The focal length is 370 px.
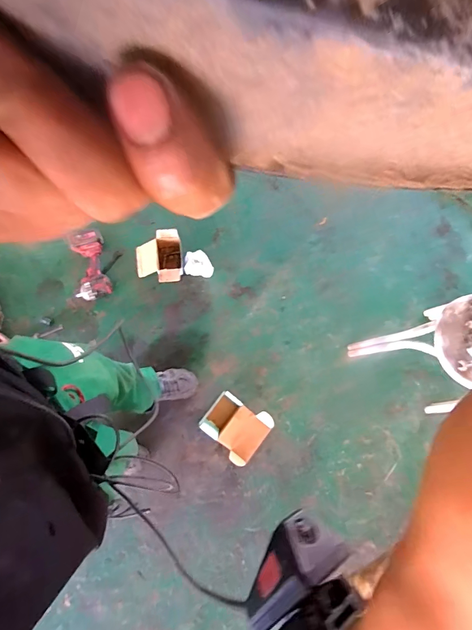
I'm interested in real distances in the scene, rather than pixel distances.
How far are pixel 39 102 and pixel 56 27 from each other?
0.048 feet

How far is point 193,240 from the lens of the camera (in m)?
1.47

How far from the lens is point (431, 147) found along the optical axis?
0.10 meters

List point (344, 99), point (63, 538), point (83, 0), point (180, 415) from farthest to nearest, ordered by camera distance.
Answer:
point (180, 415) → point (63, 538) → point (344, 99) → point (83, 0)

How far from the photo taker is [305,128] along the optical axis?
3.72 inches

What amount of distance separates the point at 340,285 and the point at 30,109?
4.965 feet

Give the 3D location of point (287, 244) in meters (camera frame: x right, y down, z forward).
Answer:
(0.209, -0.288, 1.518)

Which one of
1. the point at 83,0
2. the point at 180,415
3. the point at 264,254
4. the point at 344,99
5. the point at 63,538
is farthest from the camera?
the point at 264,254

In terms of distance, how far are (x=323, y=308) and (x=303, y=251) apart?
0.25m

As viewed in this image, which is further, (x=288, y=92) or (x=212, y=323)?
(x=212, y=323)

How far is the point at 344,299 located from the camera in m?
1.50

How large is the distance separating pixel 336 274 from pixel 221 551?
1.12m

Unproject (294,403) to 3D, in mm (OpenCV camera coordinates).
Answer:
(219, 336, 1395)

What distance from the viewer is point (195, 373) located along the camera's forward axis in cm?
137.6

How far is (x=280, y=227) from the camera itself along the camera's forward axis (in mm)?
1517

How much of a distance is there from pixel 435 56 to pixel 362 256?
157.9cm

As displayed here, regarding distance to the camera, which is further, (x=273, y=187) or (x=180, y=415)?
(x=273, y=187)

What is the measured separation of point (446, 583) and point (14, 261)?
5.118 ft

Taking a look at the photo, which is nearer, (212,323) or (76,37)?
(76,37)

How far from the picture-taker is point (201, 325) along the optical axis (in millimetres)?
1436

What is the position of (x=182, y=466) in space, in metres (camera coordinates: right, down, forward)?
(-0.196, 0.551, 1.323)

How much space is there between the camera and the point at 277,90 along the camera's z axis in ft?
0.27

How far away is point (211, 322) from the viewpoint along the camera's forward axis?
4.726 ft
